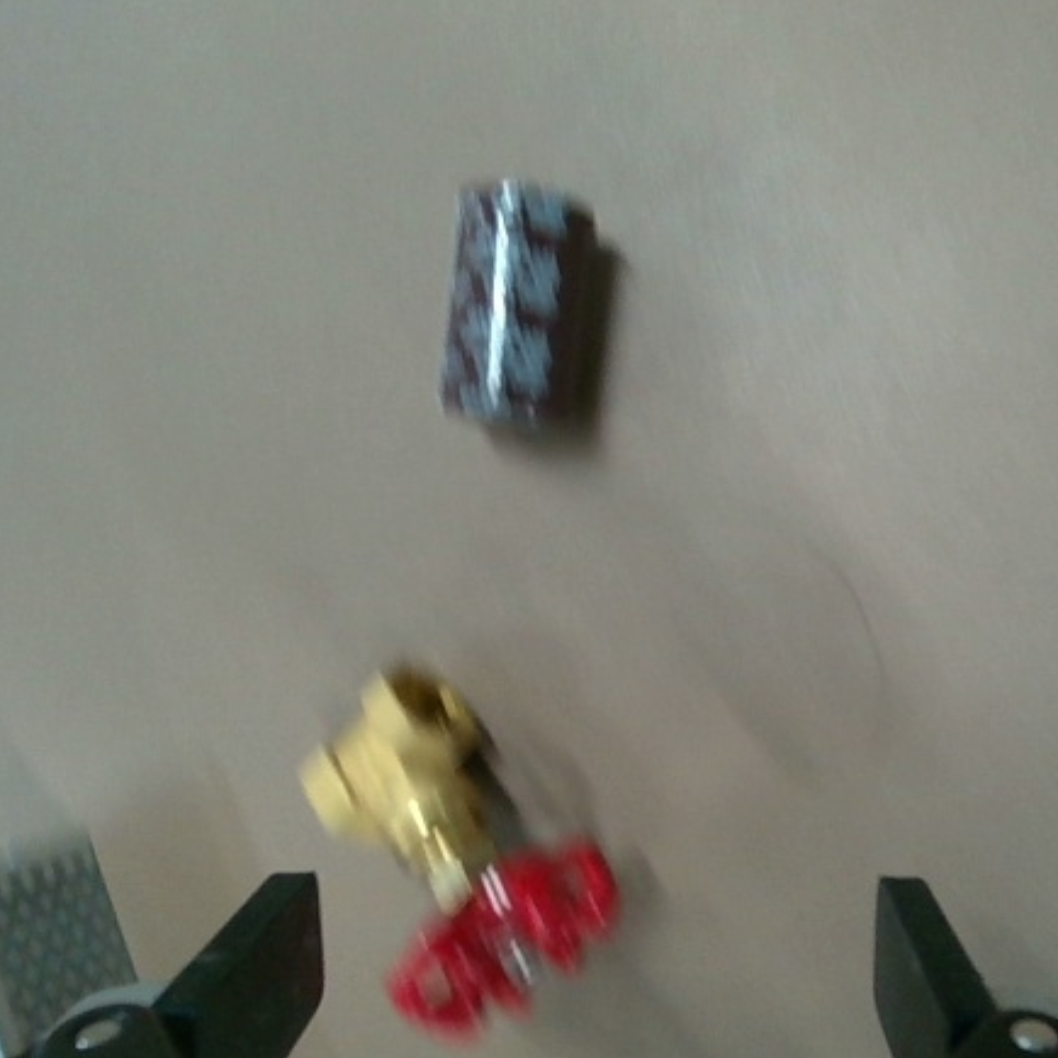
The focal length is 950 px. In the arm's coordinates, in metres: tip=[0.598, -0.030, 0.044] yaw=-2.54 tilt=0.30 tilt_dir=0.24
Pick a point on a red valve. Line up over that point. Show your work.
Red valve: at (548, 903)
Going straight down, the gripper lands at: (672, 853)
Error right in the image ≈ -0.014 m
Error up in the image ≈ 0.000 m
Image right, in the arm's axes = (cos(yaw), sin(yaw)) = (cos(-2.54), sin(-2.54)) = (-0.824, -0.566)
Image up, in the arm's axes = (-sin(yaw), cos(yaw)) = (0.566, -0.824)
Move = error right * image right + error up * image up = -0.014 * (-0.824, -0.566) + 0.000 * (0.566, -0.824) = (0.012, 0.008) m
Target = tip + move = (0.598, -0.030) + (0.012, 0.008) = (0.610, -0.022) m
Length of the move = sqrt(0.012^2 + 0.008^2) = 0.014 m
Lined up before the move (within 0.02 m)? 0.014 < 0.02, so yes
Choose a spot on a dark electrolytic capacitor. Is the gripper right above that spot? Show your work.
Dark electrolytic capacitor: at (529, 239)
Going straight down, the gripper lands at: (672, 853)
Error right in the image ≈ -0.021 m
Error up in the image ≈ 0.131 m
Image right, in the arm's axes = (cos(yaw), sin(yaw)) = (cos(-2.54), sin(-2.54)) = (-0.824, -0.566)
Image up, in the arm's axes = (-sin(yaw), cos(yaw)) = (0.566, -0.824)
Move = error right * image right + error up * image up = -0.021 * (-0.824, -0.566) + 0.131 * (0.566, -0.824) = (0.091, -0.096) m
Target = tip + move = (0.598, -0.030) + (0.091, -0.096) = (0.689, -0.126) m
Length of the move = sqrt(0.091^2 + (-0.096)^2) = 0.132 m
Lined up (within 0.02 m)? 0.132 >= 0.02, so no
